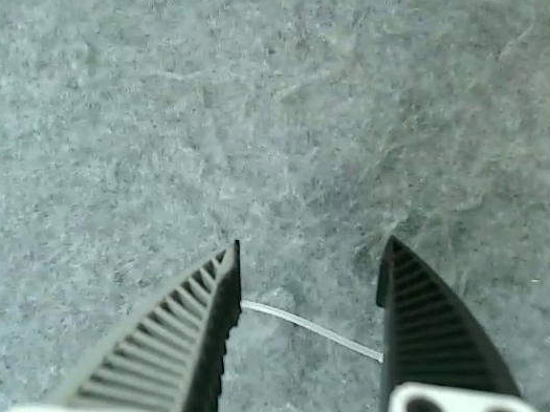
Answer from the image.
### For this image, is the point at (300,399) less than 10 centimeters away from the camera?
No

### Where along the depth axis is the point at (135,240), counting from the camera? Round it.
Roughly 21 centimeters

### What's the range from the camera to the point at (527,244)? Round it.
Roughly 20 centimeters

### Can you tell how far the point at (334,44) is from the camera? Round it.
Roughly 22 centimeters

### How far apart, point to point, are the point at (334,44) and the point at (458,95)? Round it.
Roughly 6 centimeters

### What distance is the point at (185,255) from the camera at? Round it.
Roughly 21 centimeters

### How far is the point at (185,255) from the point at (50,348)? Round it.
Roughly 7 centimeters

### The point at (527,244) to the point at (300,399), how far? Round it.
Roughly 12 centimeters

